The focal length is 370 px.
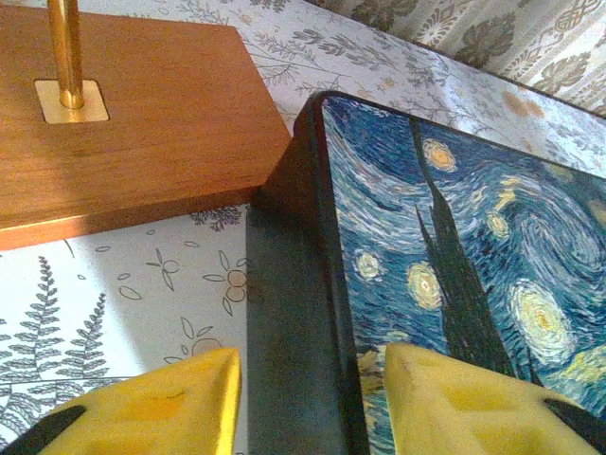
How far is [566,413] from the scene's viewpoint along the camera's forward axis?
0.059 metres

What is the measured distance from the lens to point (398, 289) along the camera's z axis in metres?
0.111

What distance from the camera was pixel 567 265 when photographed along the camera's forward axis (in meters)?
0.157

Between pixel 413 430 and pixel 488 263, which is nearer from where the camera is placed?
pixel 413 430

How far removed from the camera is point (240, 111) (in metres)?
0.210

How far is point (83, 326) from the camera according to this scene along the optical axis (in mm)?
146

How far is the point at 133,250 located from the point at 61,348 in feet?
0.157

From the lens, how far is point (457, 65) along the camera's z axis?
40.7 centimetres

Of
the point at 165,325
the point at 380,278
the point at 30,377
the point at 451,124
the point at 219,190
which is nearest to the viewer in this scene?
the point at 380,278

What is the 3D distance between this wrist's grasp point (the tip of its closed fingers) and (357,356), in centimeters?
1.2

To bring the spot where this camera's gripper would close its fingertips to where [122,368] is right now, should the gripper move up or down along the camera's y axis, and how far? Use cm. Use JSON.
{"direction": "down", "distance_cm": 2.1}

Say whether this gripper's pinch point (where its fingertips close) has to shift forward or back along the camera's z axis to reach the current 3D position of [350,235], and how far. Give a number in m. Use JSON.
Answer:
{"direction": "forward", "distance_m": 0.019}

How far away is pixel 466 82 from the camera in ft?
1.304

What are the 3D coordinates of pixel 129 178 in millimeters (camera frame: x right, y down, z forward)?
(-79, -22, 165)

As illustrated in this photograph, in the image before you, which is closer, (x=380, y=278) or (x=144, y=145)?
(x=380, y=278)

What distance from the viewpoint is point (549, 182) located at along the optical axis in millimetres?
185

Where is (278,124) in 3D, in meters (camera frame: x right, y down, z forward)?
(-0.016, -0.061, 0.219)

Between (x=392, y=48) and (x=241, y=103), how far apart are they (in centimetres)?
21.7

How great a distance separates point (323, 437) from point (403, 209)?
0.248ft

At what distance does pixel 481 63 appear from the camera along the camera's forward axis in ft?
1.446

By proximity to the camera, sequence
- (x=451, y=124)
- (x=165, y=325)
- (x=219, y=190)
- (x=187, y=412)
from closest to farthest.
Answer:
(x=187, y=412) → (x=165, y=325) → (x=219, y=190) → (x=451, y=124)

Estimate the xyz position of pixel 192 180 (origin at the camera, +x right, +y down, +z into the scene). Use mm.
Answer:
(-55, -23, 179)

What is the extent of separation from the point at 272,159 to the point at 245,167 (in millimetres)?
17

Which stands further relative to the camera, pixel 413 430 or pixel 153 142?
pixel 153 142

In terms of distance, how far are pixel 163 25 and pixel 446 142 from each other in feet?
0.578

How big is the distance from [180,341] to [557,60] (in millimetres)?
535

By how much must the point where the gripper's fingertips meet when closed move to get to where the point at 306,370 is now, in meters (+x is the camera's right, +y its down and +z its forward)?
(-0.002, 0.008, 0.016)
